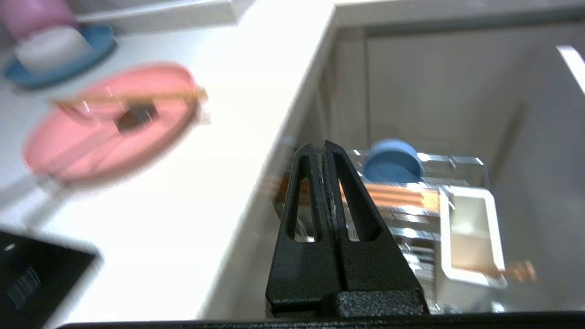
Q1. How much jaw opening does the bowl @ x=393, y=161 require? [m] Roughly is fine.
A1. 0.10 meters.

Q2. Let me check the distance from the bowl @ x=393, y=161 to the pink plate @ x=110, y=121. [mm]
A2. 454 millimeters.

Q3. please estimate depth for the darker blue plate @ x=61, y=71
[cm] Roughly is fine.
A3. 52 centimeters.

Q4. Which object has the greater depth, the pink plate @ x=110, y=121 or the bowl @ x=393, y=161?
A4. The bowl.

